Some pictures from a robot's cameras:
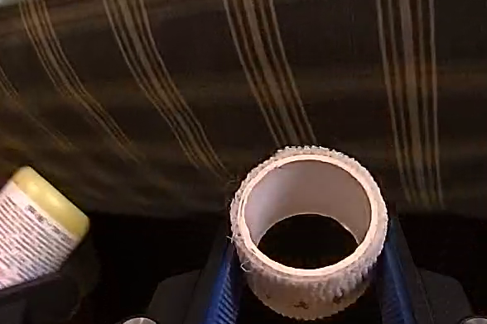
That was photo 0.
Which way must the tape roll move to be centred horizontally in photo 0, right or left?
Left.
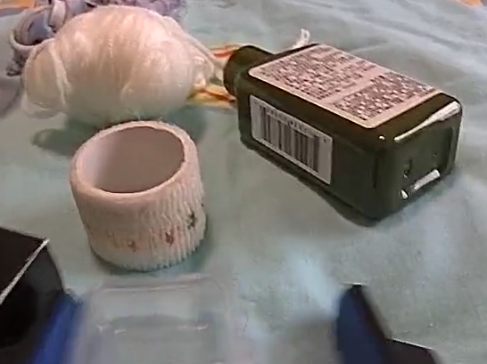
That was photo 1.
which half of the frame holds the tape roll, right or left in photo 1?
Left.
